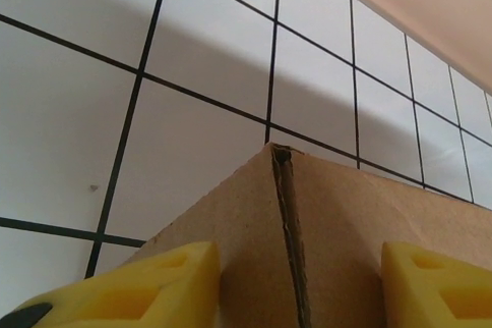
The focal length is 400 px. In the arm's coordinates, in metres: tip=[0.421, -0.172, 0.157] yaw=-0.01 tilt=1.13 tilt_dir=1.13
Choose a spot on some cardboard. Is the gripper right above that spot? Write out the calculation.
Cardboard: pixel (321, 307)
Going straight down, the gripper lands at: (92, 299)
Gap right in the picture: about -0.007 m, ignoring height (the point only appears right of the landing spot because of the viewpoint)
Gap up in the picture: about -0.011 m
Picture right, in the arm's axes = (cos(yaw), sin(yaw)) = (cos(-0.01), sin(-0.01)) = (1.000, -0.010)
Picture up, in the arm's axes = (-sin(yaw), cos(yaw)) = (0.010, 1.000)
Move = gap right * picture right + gap up * picture up = -0.007 * (1.000, -0.010) + (-0.011) * (0.010, 1.000) = (-0.007, -0.011) m
New position = tip + move = (0.421, -0.172) + (-0.007, -0.011) = (0.414, -0.183) m
Distance to move = sqrt((-0.007)^2 + (-0.011)^2) = 0.013 m
Lined up (within 0.02 m)? 0.013 < 0.02, so yes
